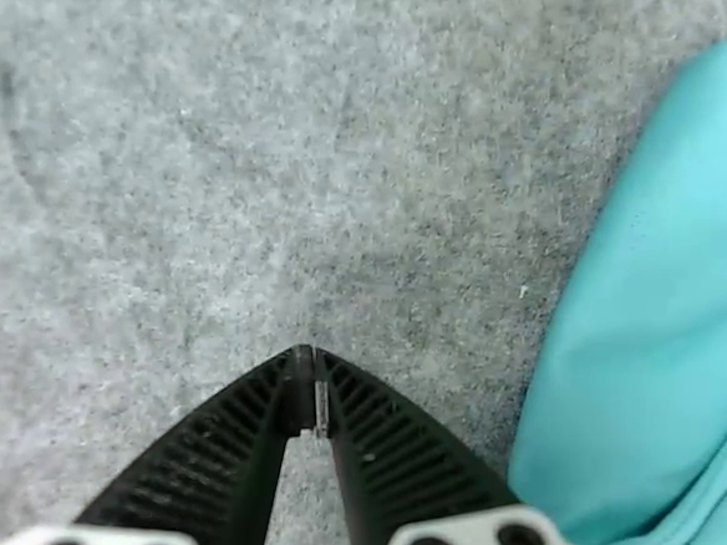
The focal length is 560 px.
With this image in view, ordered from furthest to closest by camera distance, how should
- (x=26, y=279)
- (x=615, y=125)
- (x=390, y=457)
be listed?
(x=615, y=125) > (x=26, y=279) > (x=390, y=457)

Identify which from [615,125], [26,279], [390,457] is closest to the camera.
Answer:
[390,457]

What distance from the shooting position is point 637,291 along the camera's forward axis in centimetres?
14.4

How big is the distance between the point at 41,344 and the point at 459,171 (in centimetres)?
11.2

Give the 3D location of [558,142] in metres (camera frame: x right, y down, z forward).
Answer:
(0.051, -0.034, 0.152)

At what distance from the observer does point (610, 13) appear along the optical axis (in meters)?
0.15

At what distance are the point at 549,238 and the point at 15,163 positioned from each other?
0.438 ft

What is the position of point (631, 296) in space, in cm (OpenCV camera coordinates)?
(6.6, 0.6, 14.4)

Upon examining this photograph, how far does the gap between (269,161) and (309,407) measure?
0.06 m

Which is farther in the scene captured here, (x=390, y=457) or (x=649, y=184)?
(x=649, y=184)

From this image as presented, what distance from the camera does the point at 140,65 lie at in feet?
0.43

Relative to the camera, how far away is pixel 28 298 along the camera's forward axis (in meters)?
0.13

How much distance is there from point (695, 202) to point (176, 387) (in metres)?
0.14

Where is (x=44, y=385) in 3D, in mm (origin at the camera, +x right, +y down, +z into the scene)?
(-77, 27, 133)

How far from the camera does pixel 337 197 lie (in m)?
0.14

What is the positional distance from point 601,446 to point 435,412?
4.2 cm

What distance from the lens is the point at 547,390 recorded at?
0.479ft

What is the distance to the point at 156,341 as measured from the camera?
5.40 inches

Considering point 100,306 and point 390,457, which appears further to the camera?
point 100,306

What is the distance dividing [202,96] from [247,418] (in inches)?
3.05

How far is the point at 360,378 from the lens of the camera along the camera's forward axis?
4.55 inches

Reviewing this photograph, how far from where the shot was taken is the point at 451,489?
88 mm

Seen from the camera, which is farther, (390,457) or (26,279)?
(26,279)
